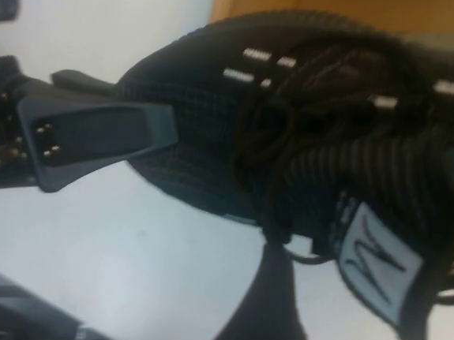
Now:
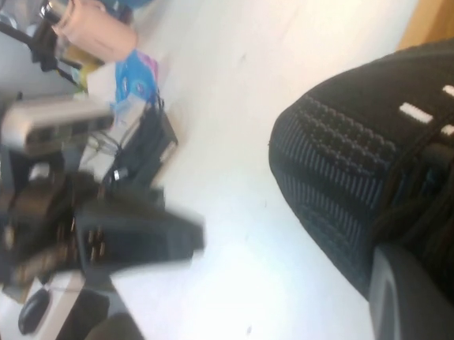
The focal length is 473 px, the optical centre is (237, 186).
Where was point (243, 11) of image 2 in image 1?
out of view
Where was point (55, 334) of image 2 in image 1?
out of view
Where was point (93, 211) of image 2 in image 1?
out of view
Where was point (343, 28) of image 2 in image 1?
out of view
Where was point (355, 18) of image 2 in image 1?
out of view
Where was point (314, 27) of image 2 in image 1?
out of view
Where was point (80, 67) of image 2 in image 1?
out of view
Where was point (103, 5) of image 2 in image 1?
out of view
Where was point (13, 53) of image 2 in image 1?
out of view
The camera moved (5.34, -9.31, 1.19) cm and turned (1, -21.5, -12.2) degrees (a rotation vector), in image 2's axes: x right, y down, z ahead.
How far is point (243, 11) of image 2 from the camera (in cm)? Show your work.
In image 1: out of view, so can't triangulate
Estimated depth ≈ 85.4 cm
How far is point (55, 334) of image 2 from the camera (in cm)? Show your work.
In image 1: out of view, so can't triangulate
Estimated depth ≈ 115.2 cm
